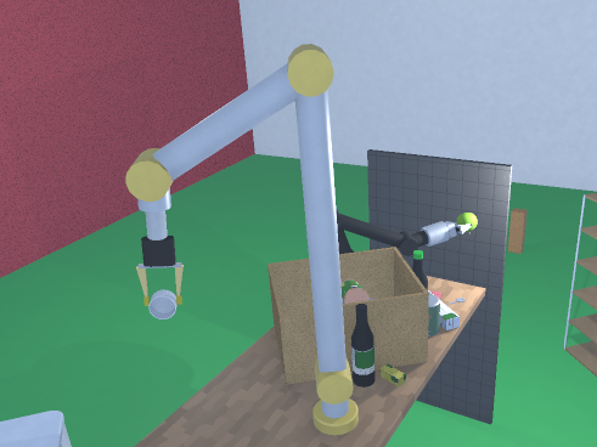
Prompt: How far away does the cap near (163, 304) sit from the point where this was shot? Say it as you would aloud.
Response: one hundred thirty-three centimetres

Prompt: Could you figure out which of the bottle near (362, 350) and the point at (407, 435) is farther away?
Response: the point at (407, 435)

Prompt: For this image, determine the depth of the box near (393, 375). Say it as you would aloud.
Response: one hundred fifty-six centimetres

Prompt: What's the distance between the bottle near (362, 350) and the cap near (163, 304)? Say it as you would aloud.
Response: fifty-two centimetres

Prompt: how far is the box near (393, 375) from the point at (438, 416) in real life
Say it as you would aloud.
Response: one hundred seven centimetres

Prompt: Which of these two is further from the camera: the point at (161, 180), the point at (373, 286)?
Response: the point at (373, 286)

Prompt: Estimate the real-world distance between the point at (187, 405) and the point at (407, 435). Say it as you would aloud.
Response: one hundred eighteen centimetres

